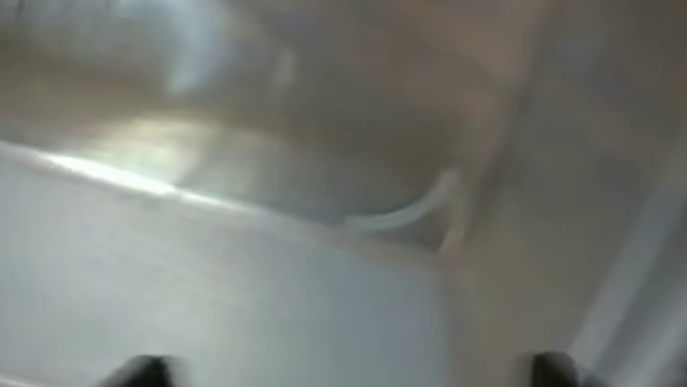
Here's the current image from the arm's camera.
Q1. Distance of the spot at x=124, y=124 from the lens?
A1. 21.5 cm.

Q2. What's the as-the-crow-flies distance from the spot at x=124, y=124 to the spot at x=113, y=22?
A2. 3.2 cm.

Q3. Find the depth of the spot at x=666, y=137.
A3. 21.5 cm.

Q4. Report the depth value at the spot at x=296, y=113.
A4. 21.3 cm.

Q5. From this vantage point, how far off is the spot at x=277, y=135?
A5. 21.6 cm.

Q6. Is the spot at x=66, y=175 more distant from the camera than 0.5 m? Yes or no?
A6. No.

